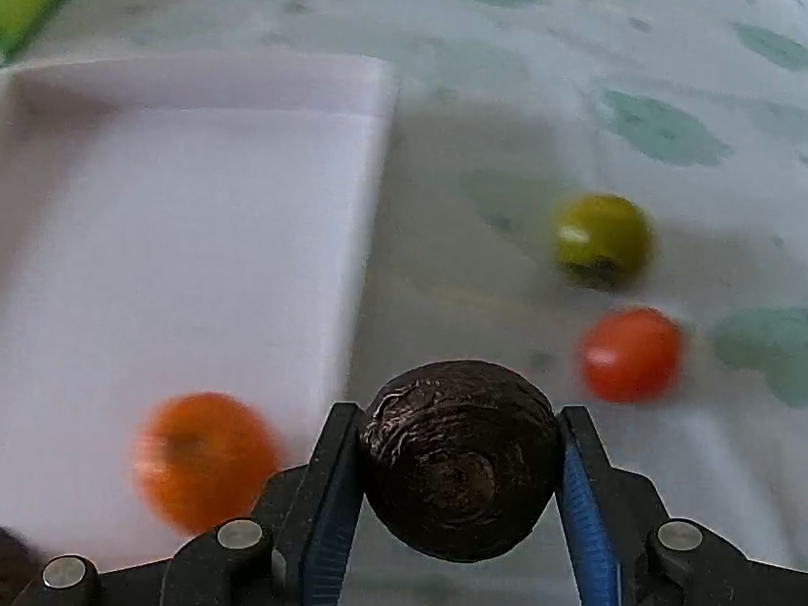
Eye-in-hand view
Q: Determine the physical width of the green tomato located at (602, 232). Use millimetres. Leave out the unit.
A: 34
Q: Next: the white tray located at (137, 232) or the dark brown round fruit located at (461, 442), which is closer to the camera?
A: dark brown round fruit
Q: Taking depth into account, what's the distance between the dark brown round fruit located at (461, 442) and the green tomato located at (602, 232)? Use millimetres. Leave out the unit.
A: 114
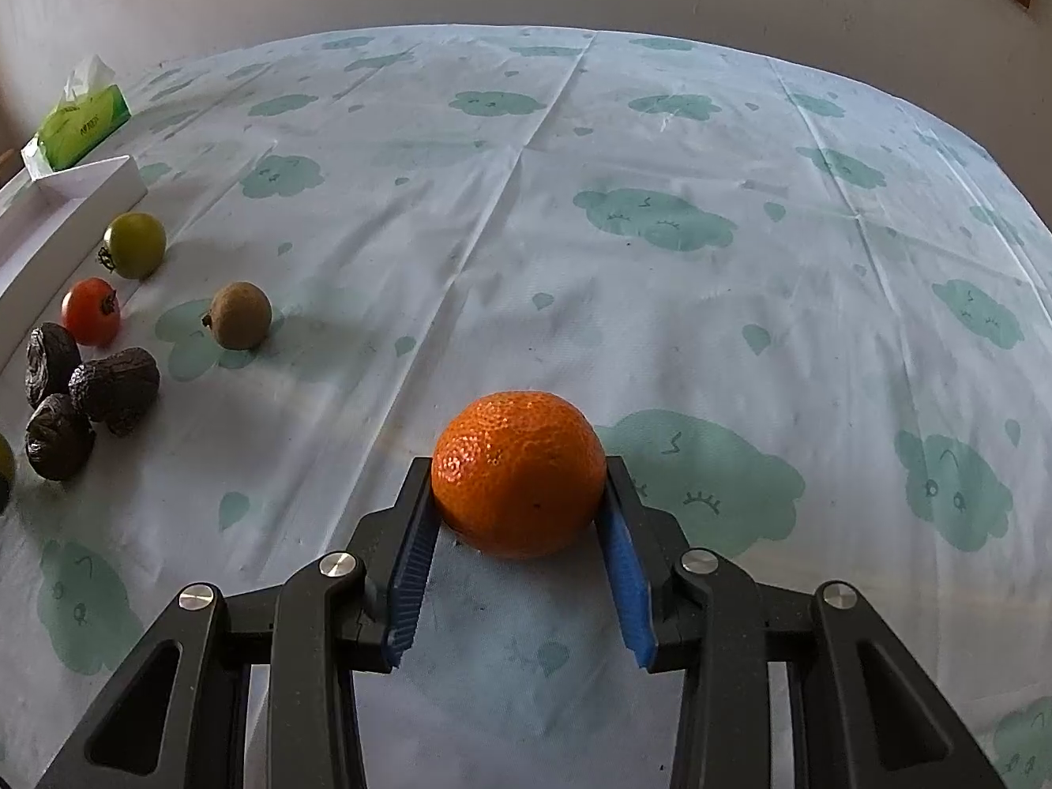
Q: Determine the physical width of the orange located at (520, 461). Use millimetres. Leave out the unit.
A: 38
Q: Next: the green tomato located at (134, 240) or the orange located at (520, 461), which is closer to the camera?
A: orange
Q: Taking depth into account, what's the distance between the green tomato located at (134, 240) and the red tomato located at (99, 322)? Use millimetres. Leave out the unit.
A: 46
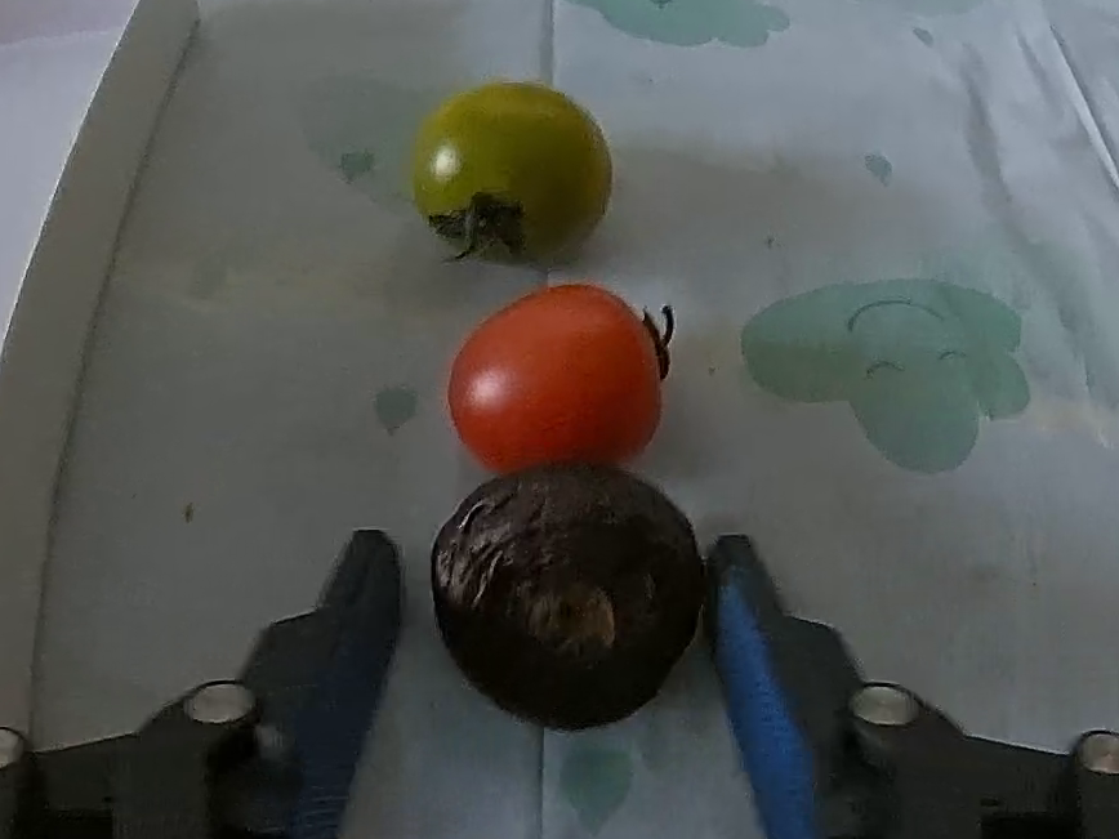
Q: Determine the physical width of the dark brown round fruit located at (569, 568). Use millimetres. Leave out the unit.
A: 38
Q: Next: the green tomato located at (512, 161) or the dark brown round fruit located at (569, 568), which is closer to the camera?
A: dark brown round fruit
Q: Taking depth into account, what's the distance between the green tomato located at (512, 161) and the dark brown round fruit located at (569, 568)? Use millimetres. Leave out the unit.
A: 69
